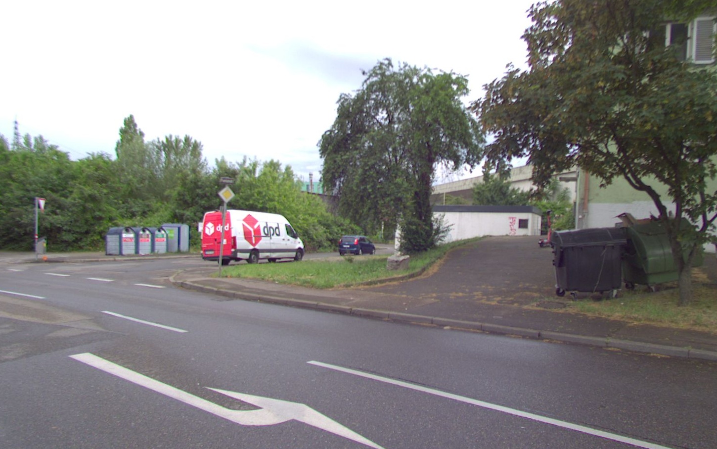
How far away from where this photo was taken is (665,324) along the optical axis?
789 centimetres

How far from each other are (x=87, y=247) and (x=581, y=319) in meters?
36.1

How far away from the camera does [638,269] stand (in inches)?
394

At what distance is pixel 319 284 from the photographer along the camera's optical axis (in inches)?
520

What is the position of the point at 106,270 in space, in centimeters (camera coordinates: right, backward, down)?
(-1114, -2222, 199)

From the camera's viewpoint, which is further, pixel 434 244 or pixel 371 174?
pixel 434 244

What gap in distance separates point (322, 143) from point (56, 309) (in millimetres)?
10436

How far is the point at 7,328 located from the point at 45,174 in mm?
38413

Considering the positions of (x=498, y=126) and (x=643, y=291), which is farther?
(x=643, y=291)

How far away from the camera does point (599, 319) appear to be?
8.34 meters

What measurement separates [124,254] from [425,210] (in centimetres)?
1995

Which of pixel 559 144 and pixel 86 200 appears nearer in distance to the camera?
pixel 559 144

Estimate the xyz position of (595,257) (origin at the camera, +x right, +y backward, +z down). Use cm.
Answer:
(473, -968, 63)

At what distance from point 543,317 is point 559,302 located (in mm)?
1348

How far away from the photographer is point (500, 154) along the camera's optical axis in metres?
9.02

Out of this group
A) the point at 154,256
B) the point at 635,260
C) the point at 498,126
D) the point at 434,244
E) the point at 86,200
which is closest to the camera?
the point at 498,126

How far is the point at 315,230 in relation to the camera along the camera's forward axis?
150ft

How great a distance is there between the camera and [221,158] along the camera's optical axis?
47.0 metres

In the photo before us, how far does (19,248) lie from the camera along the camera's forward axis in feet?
123

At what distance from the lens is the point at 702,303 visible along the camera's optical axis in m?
8.82

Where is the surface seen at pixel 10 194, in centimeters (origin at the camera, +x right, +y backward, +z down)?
(-2815, -4108, -232)

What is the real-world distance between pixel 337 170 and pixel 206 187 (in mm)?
22261

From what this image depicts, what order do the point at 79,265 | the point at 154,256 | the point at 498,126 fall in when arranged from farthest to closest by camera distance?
1. the point at 154,256
2. the point at 79,265
3. the point at 498,126
